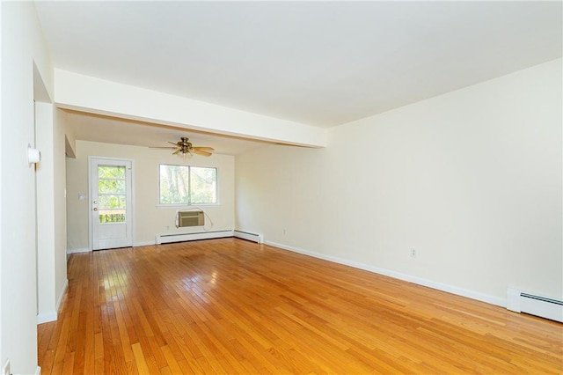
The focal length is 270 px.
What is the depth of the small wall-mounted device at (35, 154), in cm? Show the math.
Edges: (29, 144), (29, 164)
True span ≈ 12.4 cm
Span in the image = 164 - 144 = 20 px
Distance from the camera = focal length · true span / span in the image = 270 · 12.4 / 20 = 167.4 cm
